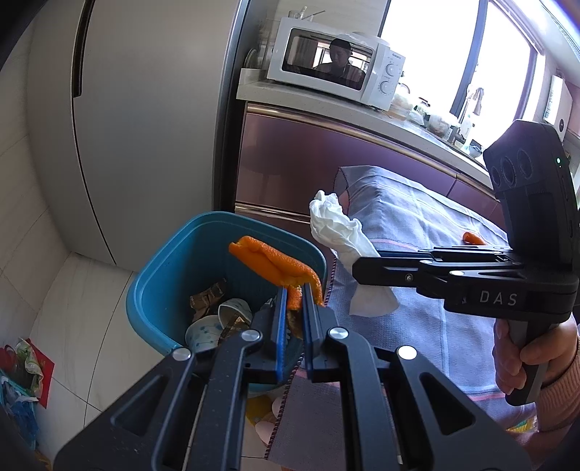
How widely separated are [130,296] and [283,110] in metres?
0.54

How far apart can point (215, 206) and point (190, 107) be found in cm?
31.3

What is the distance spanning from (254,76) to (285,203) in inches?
16.59

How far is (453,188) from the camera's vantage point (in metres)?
0.65

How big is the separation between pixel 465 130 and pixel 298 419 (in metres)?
1.50

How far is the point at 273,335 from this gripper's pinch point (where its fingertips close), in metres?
0.05

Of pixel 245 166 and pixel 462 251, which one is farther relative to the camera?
pixel 245 166

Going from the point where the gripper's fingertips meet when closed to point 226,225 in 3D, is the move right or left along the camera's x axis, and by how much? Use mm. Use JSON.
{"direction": "left", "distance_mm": 92}

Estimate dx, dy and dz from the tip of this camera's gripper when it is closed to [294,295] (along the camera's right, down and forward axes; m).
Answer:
(0.001, 0.000, -0.005)

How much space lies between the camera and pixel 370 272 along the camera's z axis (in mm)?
141

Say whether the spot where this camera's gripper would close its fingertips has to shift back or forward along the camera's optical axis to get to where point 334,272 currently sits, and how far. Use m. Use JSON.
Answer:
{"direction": "forward", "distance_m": 0.108}

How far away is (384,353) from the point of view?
75 mm

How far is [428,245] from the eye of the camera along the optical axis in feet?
0.85

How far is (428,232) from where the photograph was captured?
11.06 inches

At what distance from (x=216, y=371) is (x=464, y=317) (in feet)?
0.83

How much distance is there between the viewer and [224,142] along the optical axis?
54.9cm

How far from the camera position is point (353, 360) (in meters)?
0.07

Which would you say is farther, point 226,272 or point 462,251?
point 226,272

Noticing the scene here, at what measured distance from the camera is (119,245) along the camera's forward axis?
0.72m

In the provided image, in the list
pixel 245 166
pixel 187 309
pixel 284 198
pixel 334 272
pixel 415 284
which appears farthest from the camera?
pixel 284 198

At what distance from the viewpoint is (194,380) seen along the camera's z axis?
63mm

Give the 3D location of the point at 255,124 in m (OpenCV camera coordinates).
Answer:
(-0.098, -0.296, 0.546)

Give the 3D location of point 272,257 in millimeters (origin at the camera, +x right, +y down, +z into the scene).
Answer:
(-13, 15, 141)

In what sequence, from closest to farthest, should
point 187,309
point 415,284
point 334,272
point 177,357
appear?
point 177,357 → point 415,284 → point 334,272 → point 187,309

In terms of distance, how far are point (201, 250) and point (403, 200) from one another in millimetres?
323

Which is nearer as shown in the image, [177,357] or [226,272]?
[177,357]

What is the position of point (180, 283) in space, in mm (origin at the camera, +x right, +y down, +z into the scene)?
(-156, 69, 280)
